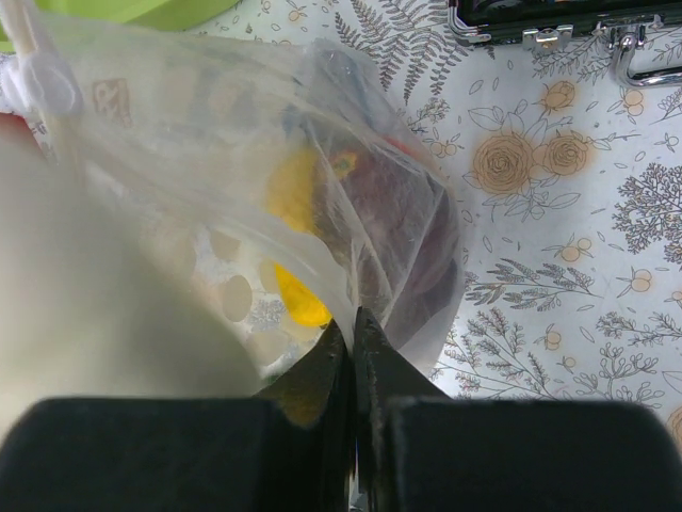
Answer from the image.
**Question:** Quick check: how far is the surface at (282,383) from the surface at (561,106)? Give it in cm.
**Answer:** Around 29.6 cm.

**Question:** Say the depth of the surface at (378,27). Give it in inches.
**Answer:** Approximately 13.5 in.

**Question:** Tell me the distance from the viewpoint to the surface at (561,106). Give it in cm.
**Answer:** That's 30.3 cm.

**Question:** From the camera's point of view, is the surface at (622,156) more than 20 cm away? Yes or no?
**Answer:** yes

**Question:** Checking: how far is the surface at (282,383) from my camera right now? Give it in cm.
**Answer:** I'd say 8.7 cm.

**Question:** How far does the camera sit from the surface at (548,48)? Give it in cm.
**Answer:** It's 30.3 cm away.

